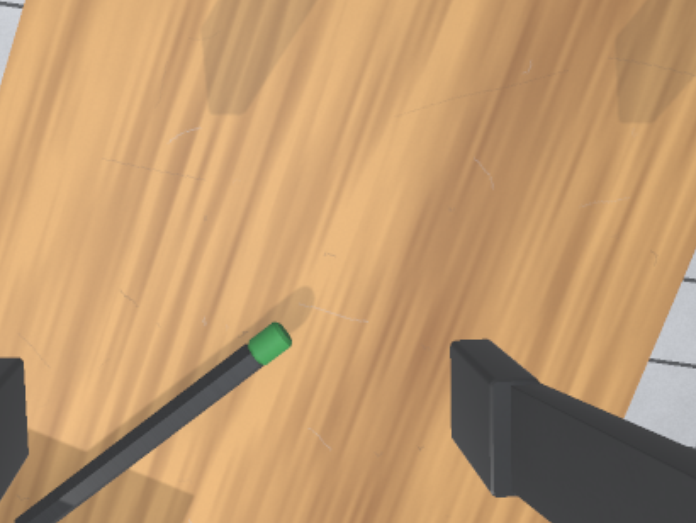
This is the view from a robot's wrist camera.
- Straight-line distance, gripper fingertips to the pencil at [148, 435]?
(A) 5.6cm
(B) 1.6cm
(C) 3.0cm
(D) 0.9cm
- (A)
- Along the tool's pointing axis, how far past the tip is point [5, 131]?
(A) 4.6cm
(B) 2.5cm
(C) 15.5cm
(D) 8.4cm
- (A)
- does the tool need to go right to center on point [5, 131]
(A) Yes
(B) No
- (B)
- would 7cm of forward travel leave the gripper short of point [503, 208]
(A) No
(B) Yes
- (A)
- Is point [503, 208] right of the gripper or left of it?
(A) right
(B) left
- (A)
